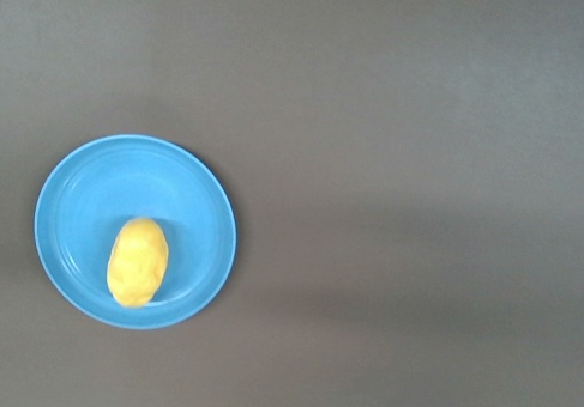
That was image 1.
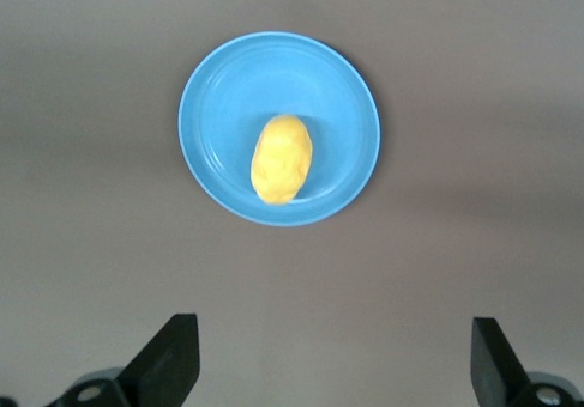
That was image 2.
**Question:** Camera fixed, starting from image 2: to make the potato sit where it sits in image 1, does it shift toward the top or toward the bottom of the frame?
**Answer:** toward the bottom

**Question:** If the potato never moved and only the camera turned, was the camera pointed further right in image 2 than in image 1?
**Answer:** no

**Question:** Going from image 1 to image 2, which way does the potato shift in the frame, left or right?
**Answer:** right

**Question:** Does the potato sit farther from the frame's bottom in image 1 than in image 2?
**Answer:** no

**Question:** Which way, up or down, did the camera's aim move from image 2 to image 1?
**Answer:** up

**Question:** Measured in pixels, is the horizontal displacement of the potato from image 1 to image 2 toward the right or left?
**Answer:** right

